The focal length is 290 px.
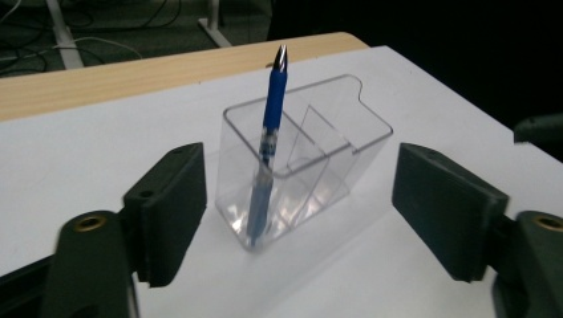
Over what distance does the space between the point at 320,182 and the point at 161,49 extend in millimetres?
1557

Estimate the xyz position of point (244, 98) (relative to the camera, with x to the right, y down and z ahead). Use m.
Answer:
(-0.045, -0.075, 0.356)

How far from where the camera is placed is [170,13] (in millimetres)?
1747

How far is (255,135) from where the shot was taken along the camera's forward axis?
20.6 centimetres

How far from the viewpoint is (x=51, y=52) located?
4.225 ft

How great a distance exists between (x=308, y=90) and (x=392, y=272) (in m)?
0.170

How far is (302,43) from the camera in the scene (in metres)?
0.528

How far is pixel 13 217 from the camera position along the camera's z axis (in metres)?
0.210

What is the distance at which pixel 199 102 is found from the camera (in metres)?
0.334

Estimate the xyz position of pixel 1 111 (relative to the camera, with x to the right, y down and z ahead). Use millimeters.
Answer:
(-284, -48, 291)

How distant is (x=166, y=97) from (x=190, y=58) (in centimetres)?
12.1

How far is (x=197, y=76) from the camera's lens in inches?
15.68

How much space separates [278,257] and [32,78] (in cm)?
34.7

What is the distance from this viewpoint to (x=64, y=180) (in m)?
0.236

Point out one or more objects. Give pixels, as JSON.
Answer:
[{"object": "clear holder", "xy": [332, 155]}, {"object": "blue pen", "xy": [266, 150]}]

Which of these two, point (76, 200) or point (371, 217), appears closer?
point (76, 200)

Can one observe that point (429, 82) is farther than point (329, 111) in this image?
Yes

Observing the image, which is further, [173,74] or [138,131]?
[173,74]
